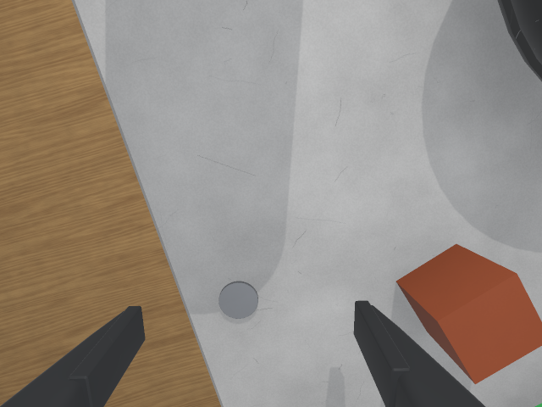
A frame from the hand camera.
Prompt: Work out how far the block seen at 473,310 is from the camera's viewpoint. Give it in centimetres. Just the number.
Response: 11.8

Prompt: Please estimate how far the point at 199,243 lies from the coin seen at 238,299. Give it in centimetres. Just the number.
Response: 3.4

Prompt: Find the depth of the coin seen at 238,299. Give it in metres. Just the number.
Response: 0.149

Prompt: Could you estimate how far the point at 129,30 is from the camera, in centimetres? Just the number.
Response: 12.5

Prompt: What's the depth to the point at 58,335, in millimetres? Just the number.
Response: 1001

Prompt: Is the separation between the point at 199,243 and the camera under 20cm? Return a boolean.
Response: true

